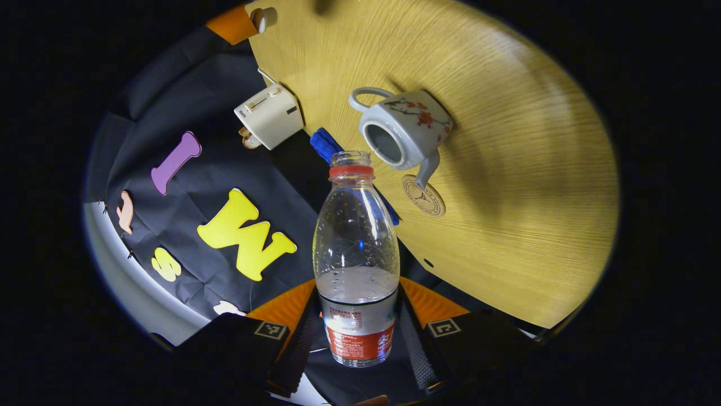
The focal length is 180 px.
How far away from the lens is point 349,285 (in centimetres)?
9.1

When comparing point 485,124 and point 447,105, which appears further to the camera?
point 447,105

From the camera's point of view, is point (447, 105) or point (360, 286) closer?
point (360, 286)

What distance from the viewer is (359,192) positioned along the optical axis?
3.90 inches

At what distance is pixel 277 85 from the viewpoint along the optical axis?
396mm

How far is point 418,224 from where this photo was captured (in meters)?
0.535

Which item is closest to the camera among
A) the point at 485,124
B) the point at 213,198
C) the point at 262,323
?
the point at 262,323

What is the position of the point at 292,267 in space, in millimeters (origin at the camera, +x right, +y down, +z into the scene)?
(-267, 280, 632)

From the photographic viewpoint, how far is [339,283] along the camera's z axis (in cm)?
9.2

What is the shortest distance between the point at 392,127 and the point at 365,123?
1.46 inches

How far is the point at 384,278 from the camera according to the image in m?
0.095

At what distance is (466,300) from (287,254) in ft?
2.738

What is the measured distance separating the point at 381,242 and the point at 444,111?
17.4 cm

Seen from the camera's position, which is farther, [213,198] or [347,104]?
[213,198]

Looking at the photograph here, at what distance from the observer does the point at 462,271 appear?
1.647 ft

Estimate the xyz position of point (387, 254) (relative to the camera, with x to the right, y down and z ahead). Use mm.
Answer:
(16, 32, 98)

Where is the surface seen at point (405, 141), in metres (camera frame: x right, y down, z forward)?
(0.042, -0.066, 0.150)

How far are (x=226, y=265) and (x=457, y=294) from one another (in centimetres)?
106.2

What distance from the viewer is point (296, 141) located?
1.897 ft

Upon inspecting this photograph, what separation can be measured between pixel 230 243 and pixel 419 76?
776 millimetres

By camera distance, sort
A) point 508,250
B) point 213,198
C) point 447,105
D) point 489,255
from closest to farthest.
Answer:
point 447,105 < point 508,250 < point 489,255 < point 213,198

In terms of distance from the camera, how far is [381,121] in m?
0.148

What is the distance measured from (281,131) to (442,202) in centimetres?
50.1
